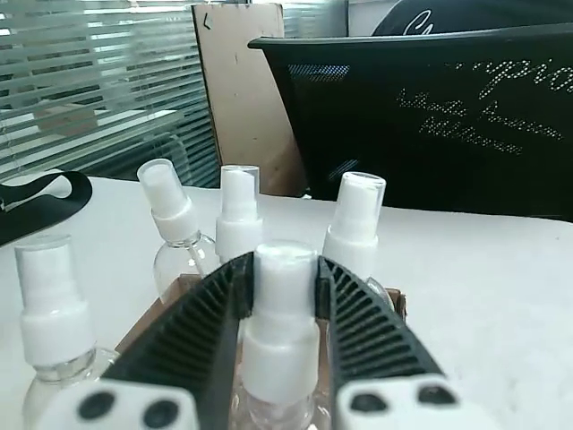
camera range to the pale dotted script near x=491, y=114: 48cm
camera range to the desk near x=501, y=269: 40cm
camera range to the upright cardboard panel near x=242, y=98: 140cm
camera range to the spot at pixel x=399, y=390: 8cm
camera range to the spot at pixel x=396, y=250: 44cm
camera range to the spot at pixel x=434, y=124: 52cm
